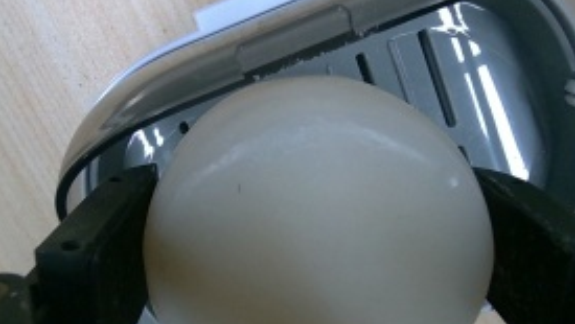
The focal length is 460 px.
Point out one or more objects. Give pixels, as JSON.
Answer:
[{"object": "oval white-and-grey slicer tray", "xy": [563, 63]}]

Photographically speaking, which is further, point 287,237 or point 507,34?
point 507,34

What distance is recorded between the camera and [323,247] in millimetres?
76

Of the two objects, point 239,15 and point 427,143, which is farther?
point 239,15

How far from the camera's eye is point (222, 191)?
7.4 centimetres

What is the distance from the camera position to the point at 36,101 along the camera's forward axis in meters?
0.15

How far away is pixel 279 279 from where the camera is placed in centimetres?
7.8

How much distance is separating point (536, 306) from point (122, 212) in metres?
0.07

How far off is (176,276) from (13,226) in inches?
4.36

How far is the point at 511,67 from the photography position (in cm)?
14.1

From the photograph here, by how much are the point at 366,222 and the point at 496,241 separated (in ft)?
0.10

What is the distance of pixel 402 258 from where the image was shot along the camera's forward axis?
0.08m

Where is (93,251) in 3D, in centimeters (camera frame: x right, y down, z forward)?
(-2.8, 1.3, 6.5)

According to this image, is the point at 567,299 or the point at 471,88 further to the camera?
the point at 471,88

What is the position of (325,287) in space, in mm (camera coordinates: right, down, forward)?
(6, 22, 78)

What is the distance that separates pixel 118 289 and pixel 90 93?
0.09m

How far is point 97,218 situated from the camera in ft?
0.24

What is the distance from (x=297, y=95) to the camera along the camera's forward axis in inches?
3.04
